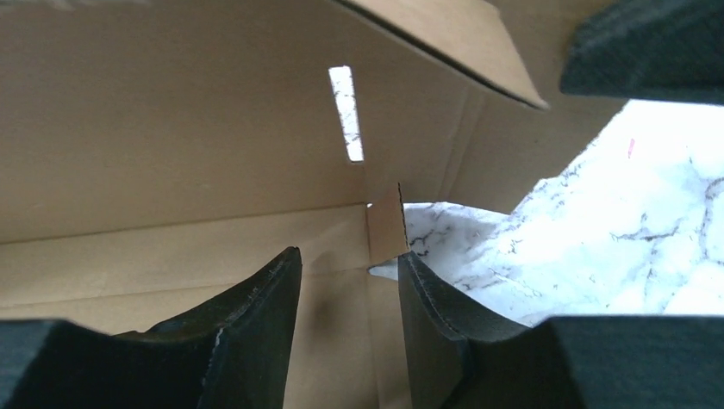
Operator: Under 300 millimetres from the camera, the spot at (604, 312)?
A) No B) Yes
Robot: B
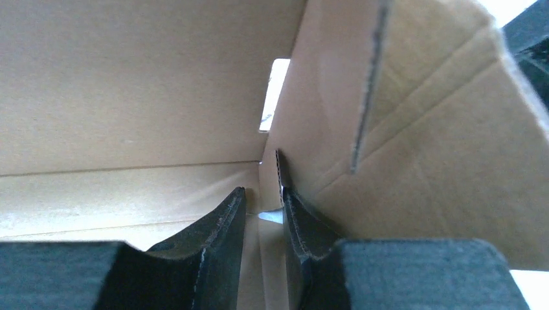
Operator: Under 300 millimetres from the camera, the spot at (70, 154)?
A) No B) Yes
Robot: B
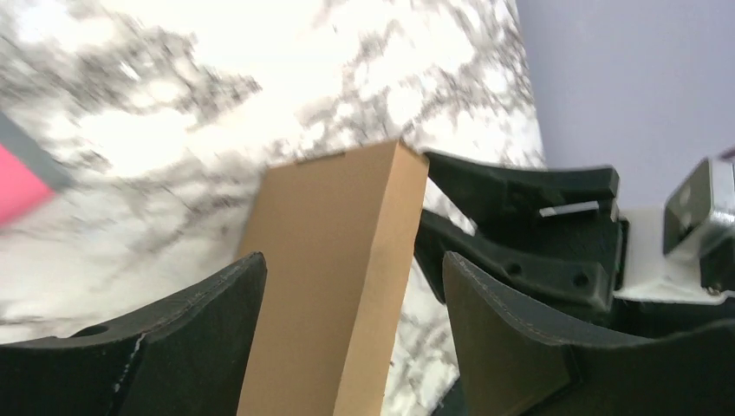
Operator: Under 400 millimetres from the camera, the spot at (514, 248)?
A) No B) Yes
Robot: B
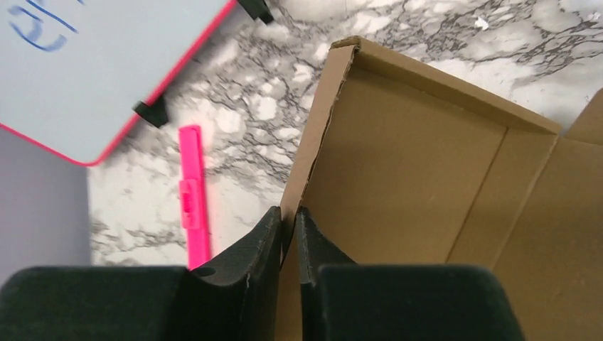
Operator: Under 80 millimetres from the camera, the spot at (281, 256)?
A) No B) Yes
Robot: A
